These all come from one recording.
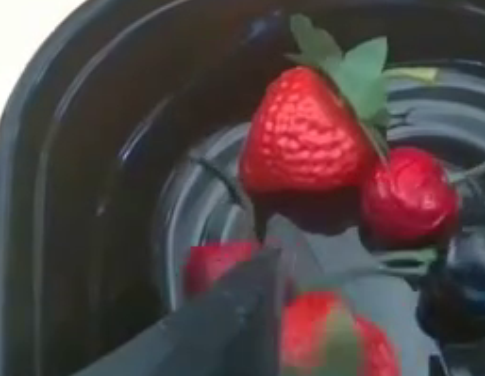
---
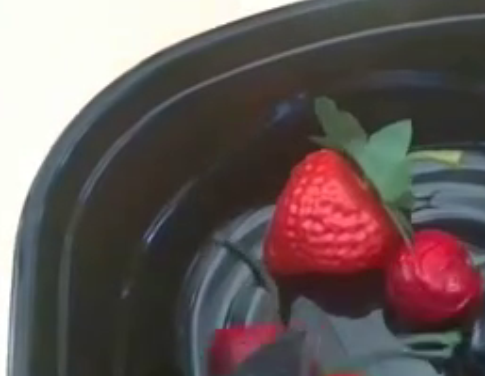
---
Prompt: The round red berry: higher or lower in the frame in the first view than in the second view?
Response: higher

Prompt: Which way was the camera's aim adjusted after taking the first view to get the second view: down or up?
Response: up

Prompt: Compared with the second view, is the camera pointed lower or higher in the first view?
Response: lower

